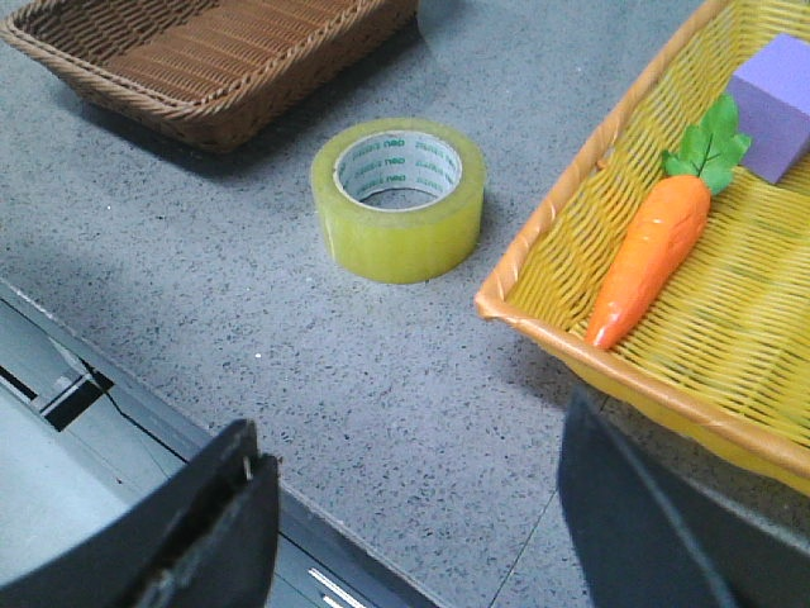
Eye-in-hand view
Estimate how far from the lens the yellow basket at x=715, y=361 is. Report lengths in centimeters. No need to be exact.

About 34 centimeters

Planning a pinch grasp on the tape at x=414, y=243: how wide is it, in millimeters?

About 102 millimeters

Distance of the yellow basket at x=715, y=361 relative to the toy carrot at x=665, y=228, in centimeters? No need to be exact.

About 8 centimeters

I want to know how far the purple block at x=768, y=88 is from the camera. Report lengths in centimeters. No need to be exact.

About 39 centimeters

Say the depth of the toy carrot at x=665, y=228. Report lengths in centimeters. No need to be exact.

About 36 centimeters

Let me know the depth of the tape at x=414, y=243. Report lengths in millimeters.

About 369 millimeters

